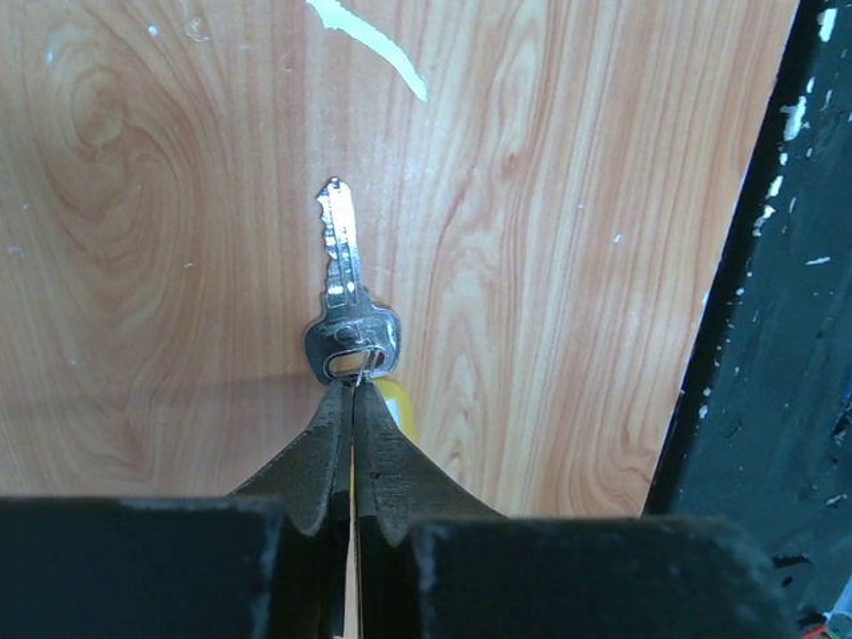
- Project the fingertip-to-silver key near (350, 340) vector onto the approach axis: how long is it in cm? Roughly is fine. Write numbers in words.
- One centimetre
